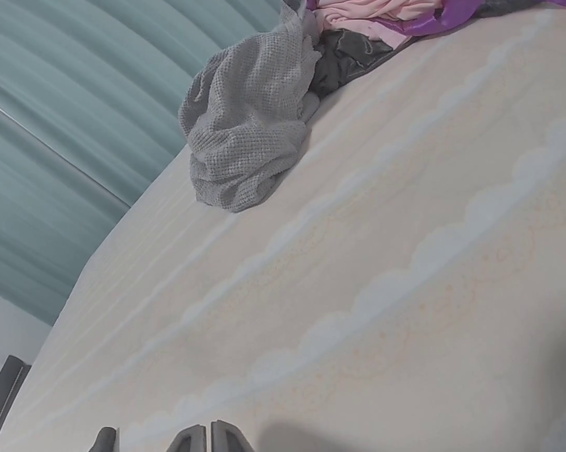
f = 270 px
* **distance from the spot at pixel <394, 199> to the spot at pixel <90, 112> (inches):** 62.8
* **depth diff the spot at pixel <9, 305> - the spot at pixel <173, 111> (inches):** 7.9
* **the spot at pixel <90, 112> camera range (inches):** 46.5
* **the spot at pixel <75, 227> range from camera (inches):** 56.4
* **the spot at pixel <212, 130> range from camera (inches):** 8.4
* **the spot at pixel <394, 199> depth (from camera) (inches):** 5.4
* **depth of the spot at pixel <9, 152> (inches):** 43.1
